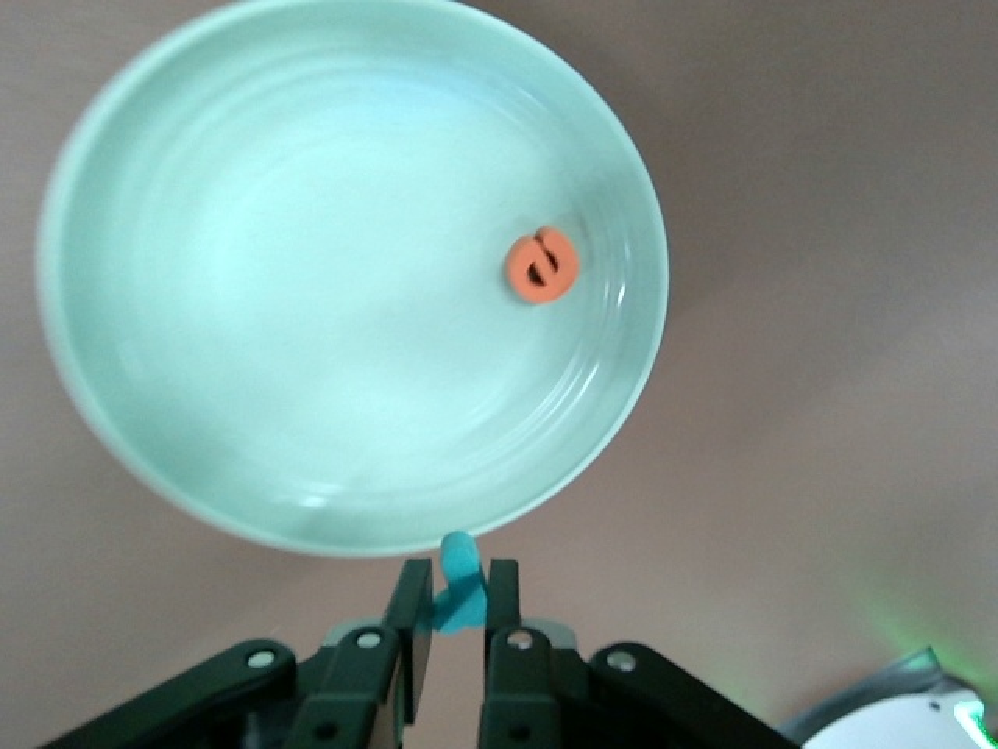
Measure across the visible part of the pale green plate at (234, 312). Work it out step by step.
Real span ≈ 19.5 cm
Opposite edges: (38, 278), (668, 278)
Span in pixels = 668 - 38 = 630 px
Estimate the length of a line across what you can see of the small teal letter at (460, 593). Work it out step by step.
Real span ≈ 2.5 cm
Opposite edges: (456, 633), (468, 534)
Span in pixels = √((468 - 456)² + (633 - 534)²) = 100 px
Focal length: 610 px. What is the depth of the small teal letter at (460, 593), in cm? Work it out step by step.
Depth = focal length × real span / span in pixels = 610 × 2.5 / 100 = 15.2 cm
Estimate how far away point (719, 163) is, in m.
0.22
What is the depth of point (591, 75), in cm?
19.8
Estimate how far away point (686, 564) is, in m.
0.33
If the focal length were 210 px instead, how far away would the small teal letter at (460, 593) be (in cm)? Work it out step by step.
Depth = focal length × real span / span in pixels = 210 × 2.5 / 100 = 5.2 cm
